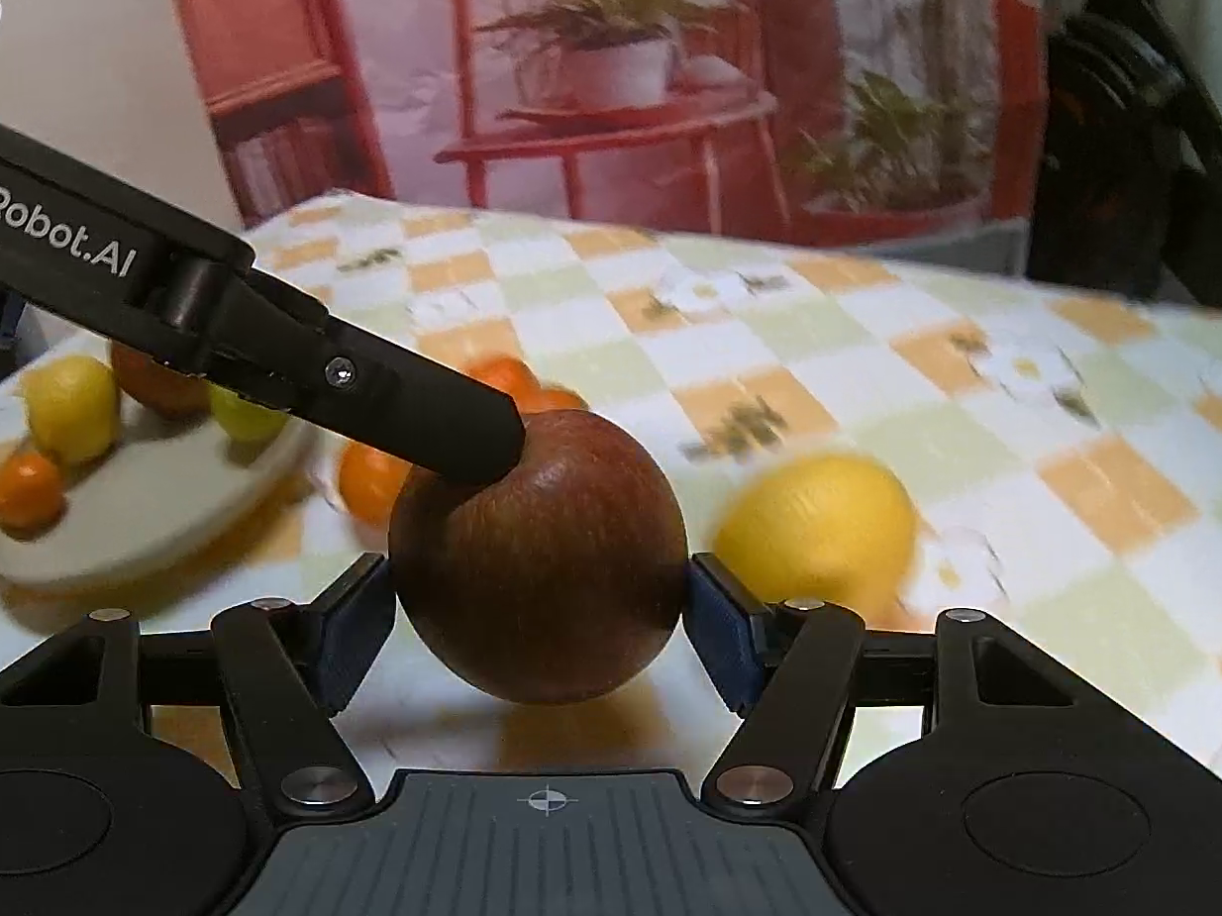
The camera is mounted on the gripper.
Query: Is the dark red apple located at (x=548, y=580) wider than a width of 3 cm?
a: No b: Yes
Result: b
Query: Is the dark red apple a place that the small orange located at (x=25, y=487) reaches by moving closer to the camera or farther from the camera?
a: farther b: closer
Result: b
Query: Relative to the beige plate located at (x=173, y=487), is the dark red apple closer to or farther from the camera?
a: farther b: closer
Result: b
